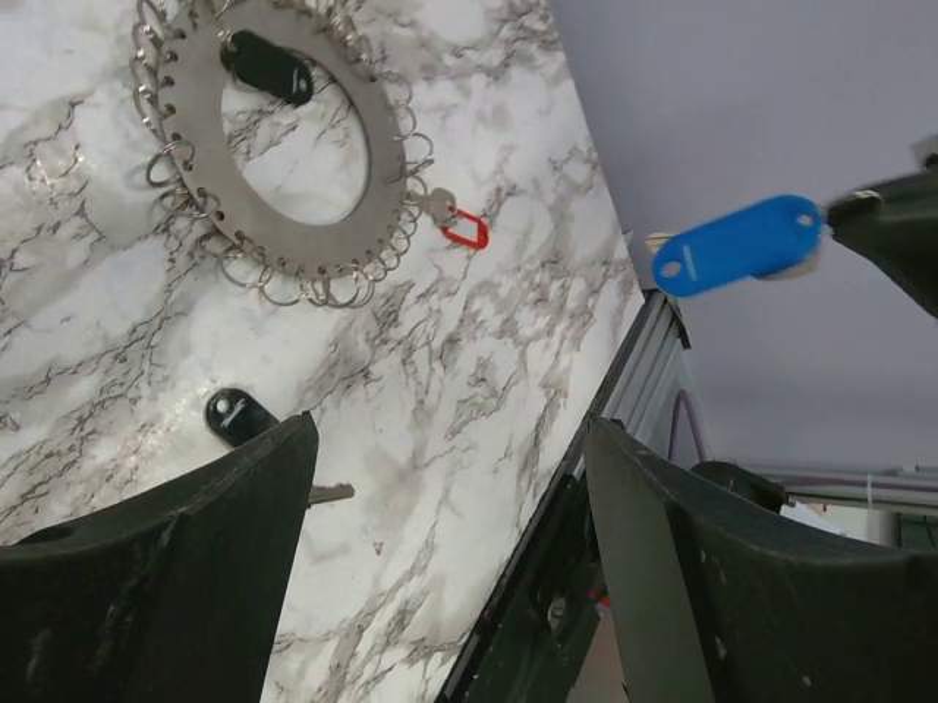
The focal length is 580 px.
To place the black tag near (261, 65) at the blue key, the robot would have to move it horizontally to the right in the image.
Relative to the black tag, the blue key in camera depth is closer.
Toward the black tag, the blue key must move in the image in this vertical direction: up.
